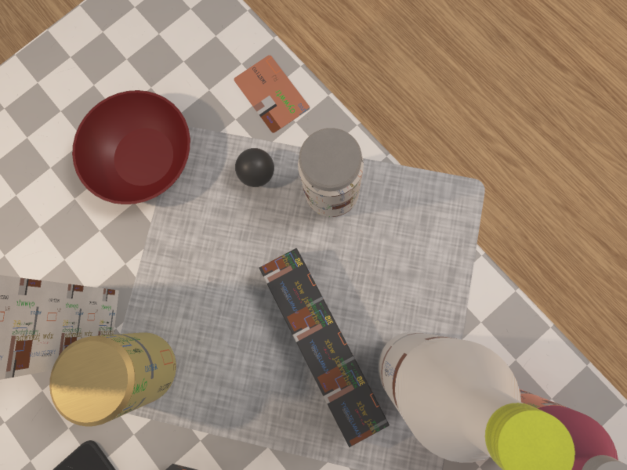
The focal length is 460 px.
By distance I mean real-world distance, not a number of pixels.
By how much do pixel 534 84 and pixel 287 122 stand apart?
3.687 feet

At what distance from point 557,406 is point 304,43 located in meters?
1.315

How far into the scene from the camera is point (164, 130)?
1.758 ft

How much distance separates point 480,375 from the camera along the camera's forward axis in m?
0.261

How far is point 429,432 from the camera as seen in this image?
0.277 metres

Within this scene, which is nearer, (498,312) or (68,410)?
(68,410)

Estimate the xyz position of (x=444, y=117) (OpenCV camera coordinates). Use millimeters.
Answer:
(388, -347, 1365)

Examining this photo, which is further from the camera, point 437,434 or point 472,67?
point 472,67

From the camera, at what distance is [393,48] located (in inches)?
55.64

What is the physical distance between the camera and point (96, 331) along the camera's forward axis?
1.535ft

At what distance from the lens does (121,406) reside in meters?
0.385

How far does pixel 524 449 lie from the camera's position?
185 millimetres

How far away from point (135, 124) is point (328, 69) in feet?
3.234

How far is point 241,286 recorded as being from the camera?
0.506 metres

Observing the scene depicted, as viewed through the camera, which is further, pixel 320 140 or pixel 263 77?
pixel 263 77

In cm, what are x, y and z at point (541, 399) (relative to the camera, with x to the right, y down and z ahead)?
(19.4, 13.9, 39.1)

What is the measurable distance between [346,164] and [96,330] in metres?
0.301
